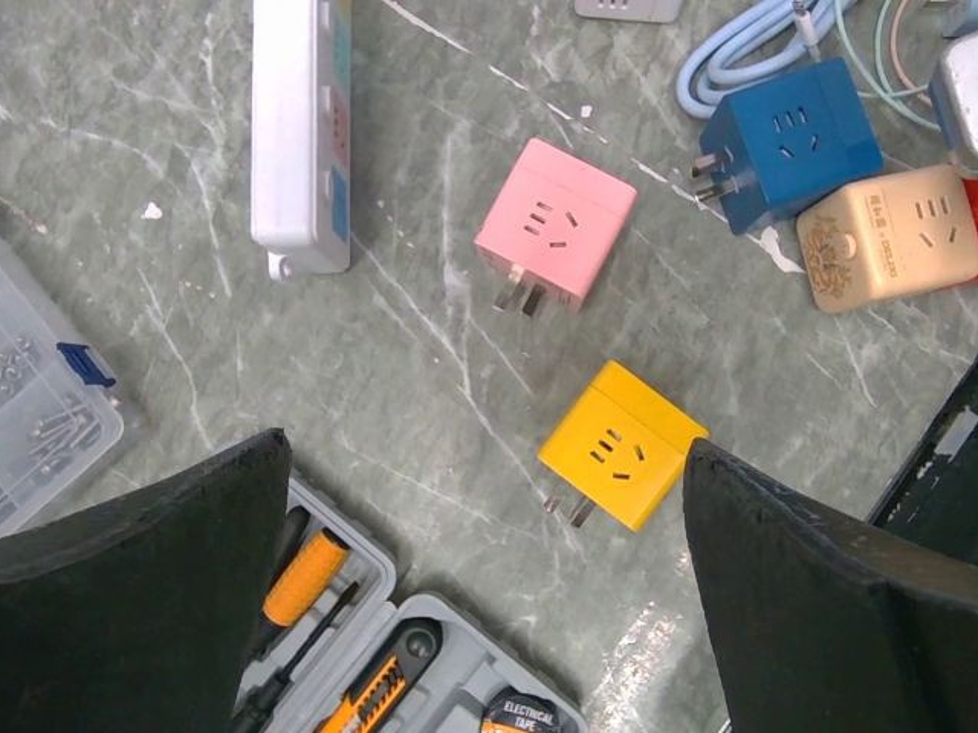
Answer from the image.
If I tell someone standing where the camera is to look left of the yellow cube adapter to find the white power strip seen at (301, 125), is that correct advice?
Yes
If the camera image were flipped horizontally, on which side of the white power strip would the yellow cube adapter appear, right or left?
Left
